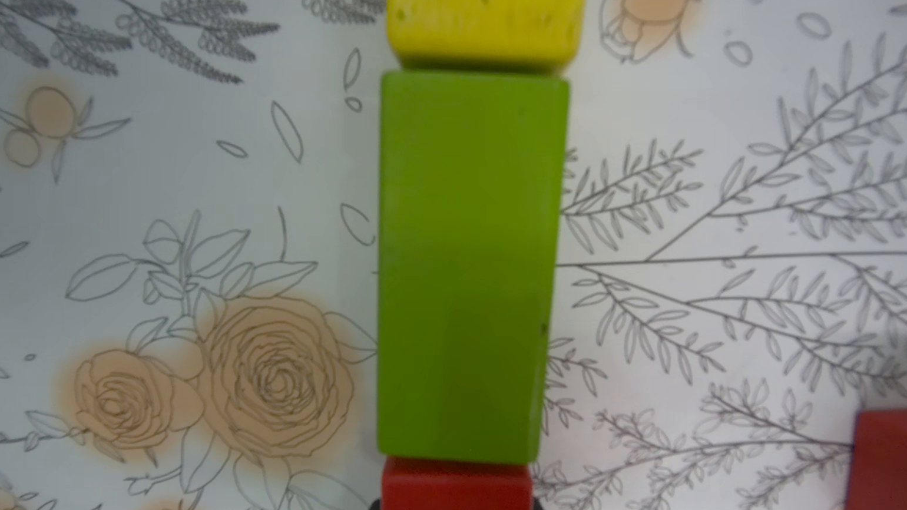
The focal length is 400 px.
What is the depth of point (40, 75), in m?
0.091
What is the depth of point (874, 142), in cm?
8.7
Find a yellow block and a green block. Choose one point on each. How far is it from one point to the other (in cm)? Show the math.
Yellow block: pixel (483, 0), depth ≈ 5.8 cm
Green block: pixel (471, 130), depth ≈ 6.2 cm
Difference across the image ≈ 1.7 cm
Depth difference = 6.2 - 5.8 = 0.4 cm
Total distance = √(difference across the image² + depth difference²) = √(1.7² + 0.4²) = 1.7 cm
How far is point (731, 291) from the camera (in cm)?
9.3
